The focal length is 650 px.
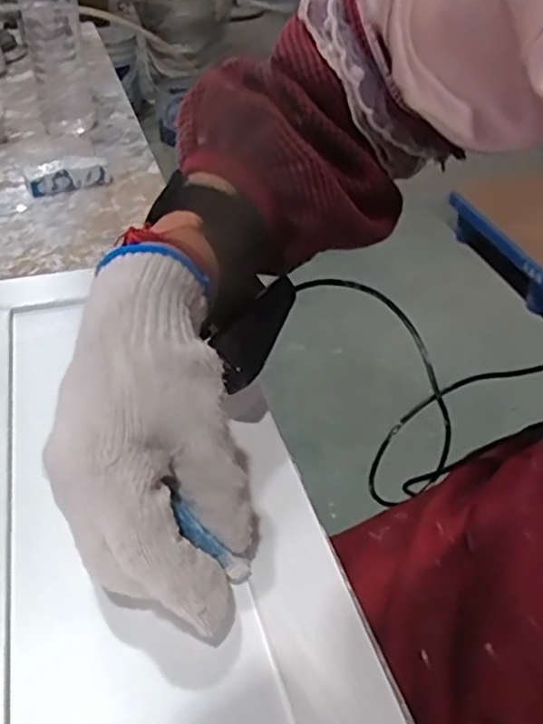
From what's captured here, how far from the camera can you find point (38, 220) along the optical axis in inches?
21.40

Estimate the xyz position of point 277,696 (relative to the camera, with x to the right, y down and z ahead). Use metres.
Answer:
(0.002, 0.123, 0.231)

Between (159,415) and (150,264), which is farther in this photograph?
(150,264)

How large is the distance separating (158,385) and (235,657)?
0.109 m

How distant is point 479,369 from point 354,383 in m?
0.277

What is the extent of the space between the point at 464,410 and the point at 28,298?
4.173ft

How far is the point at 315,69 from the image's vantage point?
0.305m

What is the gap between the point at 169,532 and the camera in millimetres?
220

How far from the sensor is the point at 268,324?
33.1cm

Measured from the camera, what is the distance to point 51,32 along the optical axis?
662 millimetres

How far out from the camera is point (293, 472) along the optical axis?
313 millimetres

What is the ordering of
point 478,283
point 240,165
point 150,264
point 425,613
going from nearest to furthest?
point 150,264 → point 240,165 → point 425,613 → point 478,283

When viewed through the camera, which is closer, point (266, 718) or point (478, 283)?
point (266, 718)

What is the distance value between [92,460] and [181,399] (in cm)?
4.0

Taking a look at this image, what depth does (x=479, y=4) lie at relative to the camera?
0.270 metres

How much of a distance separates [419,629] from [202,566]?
5.83 inches

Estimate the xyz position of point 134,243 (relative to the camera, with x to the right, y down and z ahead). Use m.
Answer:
(-0.057, -0.048, 0.268)

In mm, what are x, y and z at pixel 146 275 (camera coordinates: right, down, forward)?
(-50, -34, 256)

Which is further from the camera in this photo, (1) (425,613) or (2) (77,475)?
(1) (425,613)

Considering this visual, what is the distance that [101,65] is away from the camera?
927 mm

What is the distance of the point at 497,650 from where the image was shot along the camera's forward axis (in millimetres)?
285

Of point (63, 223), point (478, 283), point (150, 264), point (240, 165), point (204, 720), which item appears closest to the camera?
point (204, 720)

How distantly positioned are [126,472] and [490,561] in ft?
0.631
